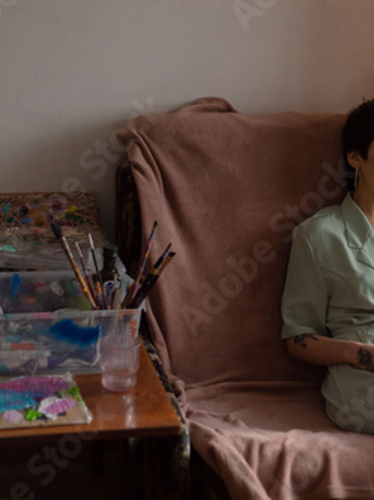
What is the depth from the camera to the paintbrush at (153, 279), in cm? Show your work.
Opposite edges: (170, 251), (131, 309)
Actual span across the line of sight ≈ 14.4 cm
Span in the image = √((170 - 131)² + (309 - 251)²) = 70 px
Focal length ≈ 820 px
Depth = focal length × actual span / span in the image = 820 × 14.4 / 70 = 168.7 cm
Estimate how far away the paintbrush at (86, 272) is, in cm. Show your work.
Opposite edges: (77, 241), (95, 304)
Actual span across the line of sight ≈ 13.5 cm
Span in the image = √((95 - 77)² + (304 - 241)²) = 66 px
Depth = focal length × actual span / span in the image = 820 × 13.5 / 66 = 167.7 cm
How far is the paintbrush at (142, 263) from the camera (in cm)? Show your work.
Opposite edges: (158, 221), (125, 307)
Actual span across the line of sight ≈ 19.7 cm
Span in the image = √((158 - 125)² + (307 - 221)²) = 92 px
Depth = focal length × actual span / span in the image = 820 × 19.7 / 92 = 175.6 cm
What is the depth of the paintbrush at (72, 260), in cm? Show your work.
Opposite edges: (52, 220), (96, 309)
Actual span across the line of sight ≈ 19.9 cm
Span in the image = √((96 - 52)² + (309 - 220)²) = 99 px
Depth = focal length × actual span / span in the image = 820 × 19.9 / 99 = 164.8 cm
